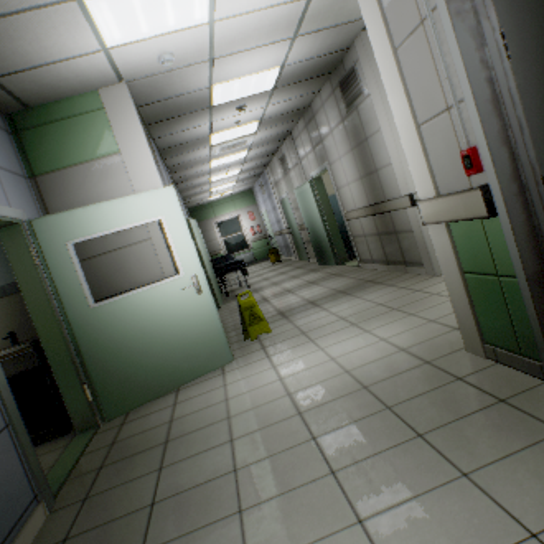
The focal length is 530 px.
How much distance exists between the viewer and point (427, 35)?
9.41ft

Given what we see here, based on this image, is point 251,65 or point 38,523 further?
point 251,65

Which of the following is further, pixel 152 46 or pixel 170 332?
pixel 170 332

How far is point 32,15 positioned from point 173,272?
284 cm

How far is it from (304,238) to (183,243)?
9.97 meters

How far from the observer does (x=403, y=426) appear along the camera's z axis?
9.62ft

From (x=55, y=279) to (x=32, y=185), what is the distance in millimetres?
1350

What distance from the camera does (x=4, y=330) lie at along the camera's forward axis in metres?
5.79

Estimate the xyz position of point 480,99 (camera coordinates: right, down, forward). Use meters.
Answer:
(1.07, -0.88, 2.60)

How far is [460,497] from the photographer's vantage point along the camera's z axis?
212cm

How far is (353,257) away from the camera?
40.6 feet

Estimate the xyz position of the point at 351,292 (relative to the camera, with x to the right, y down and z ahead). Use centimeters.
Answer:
(123, 31, 787)

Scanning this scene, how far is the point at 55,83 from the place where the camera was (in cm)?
532

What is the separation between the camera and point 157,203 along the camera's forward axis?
5652 millimetres

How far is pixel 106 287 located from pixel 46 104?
2.04 m

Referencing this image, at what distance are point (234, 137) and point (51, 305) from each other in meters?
6.69

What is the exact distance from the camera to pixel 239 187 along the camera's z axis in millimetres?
21468

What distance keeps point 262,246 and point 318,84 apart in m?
15.7

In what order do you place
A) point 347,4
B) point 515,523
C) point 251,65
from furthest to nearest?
point 251,65
point 347,4
point 515,523

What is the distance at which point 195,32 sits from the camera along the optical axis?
5100 millimetres

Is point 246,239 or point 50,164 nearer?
point 50,164

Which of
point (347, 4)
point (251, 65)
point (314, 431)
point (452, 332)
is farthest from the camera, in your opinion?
point (251, 65)

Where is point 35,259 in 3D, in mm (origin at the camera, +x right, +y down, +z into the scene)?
(-2175, -117, 5087)
